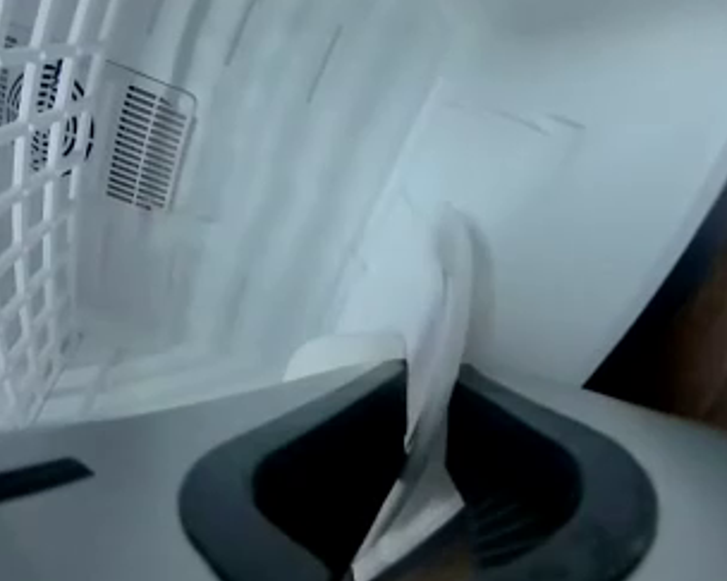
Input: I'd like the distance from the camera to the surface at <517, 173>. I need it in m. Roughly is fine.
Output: 0.12
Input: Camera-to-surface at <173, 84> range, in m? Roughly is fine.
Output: 0.21
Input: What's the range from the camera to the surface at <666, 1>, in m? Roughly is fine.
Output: 0.05
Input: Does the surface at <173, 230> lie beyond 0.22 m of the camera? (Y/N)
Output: Y.
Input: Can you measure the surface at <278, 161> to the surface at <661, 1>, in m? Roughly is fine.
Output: 0.24
